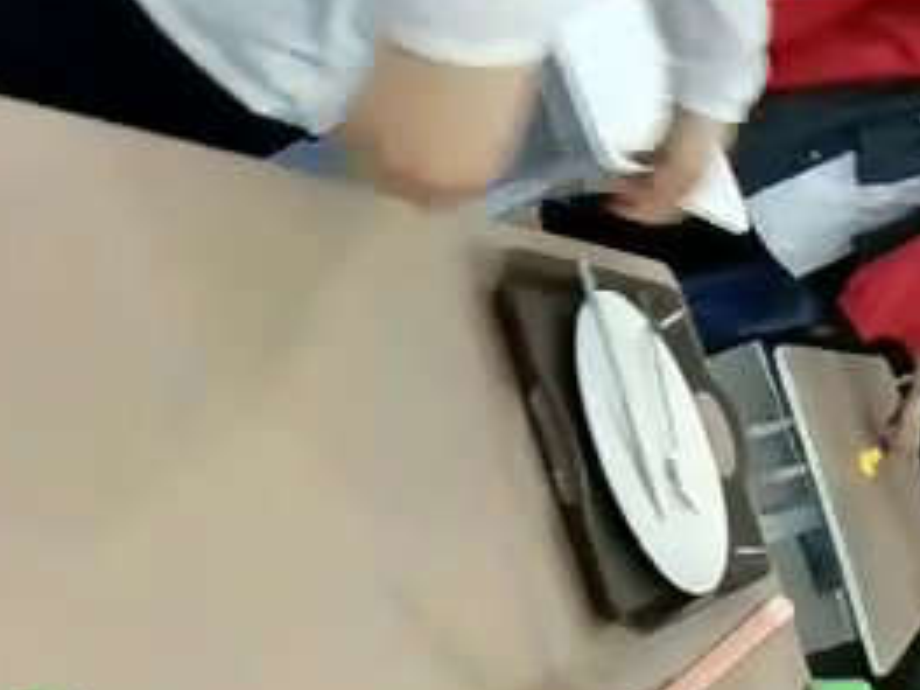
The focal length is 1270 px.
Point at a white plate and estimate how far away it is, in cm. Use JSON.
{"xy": [683, 530], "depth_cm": 99.3}
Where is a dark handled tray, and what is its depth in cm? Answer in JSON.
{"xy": [536, 295], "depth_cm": 94.1}
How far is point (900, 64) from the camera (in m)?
1.93
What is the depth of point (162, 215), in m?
0.60
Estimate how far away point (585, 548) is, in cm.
84.7
